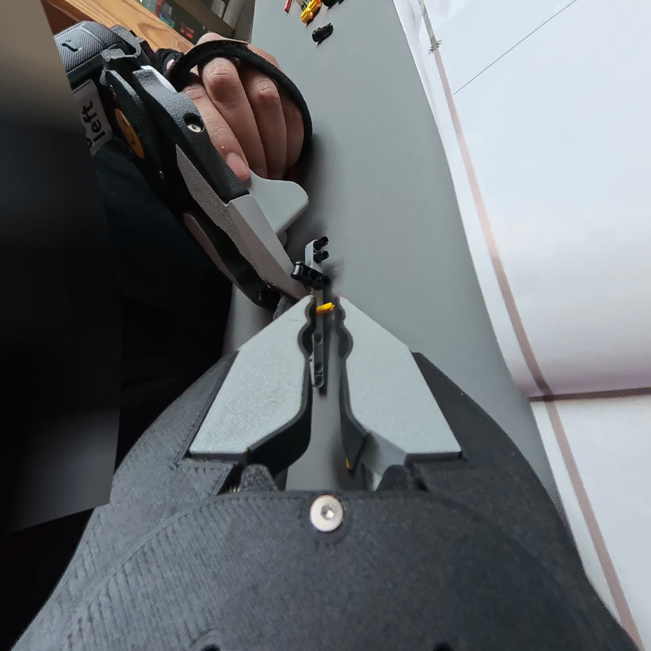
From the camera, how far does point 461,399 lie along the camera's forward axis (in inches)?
3.07

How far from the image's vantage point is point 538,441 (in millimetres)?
81

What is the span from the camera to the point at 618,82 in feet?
0.24

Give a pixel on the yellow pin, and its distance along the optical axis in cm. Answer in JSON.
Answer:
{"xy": [323, 308], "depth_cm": 16.0}

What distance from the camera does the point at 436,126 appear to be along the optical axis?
13.0 cm

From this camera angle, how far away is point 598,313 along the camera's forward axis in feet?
0.21

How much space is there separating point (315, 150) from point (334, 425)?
20.4 cm

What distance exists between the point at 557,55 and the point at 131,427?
1.085 feet

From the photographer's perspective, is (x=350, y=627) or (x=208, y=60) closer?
(x=350, y=627)

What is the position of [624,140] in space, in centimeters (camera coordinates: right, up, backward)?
(7.5, 4.7, -6.9)

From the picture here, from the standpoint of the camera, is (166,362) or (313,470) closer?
(313,470)

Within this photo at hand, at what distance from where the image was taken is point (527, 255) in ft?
0.25

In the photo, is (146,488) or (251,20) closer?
(146,488)

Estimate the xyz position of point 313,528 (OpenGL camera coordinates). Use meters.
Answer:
(-0.002, -0.036, -0.048)

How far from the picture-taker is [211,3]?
3.31m

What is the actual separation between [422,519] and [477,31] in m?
0.18

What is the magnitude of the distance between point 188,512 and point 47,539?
0.25 m

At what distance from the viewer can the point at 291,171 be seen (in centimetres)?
23.4
